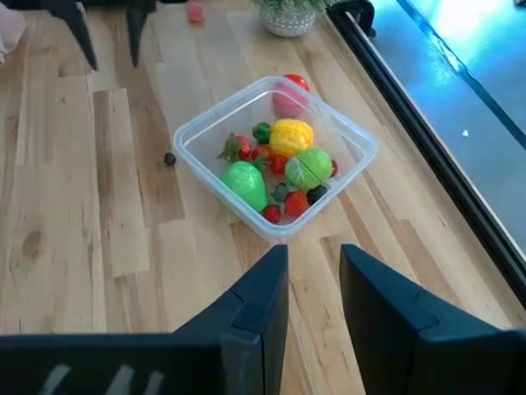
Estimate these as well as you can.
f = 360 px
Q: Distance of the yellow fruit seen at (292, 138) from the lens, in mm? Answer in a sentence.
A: Relative to the camera, the yellow fruit seen at (292, 138) sits at a depth of 413 mm.
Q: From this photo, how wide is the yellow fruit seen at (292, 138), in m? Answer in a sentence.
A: The yellow fruit seen at (292, 138) measures 0.050 m across.
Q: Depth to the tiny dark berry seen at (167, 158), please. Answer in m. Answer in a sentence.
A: The tiny dark berry seen at (167, 158) has a depth from the camera of 0.434 m.
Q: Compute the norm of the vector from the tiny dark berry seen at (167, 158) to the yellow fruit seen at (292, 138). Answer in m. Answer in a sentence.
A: The 3D distance between the tiny dark berry seen at (167, 158) and the yellow fruit seen at (292, 138) comes to 0.155 m.
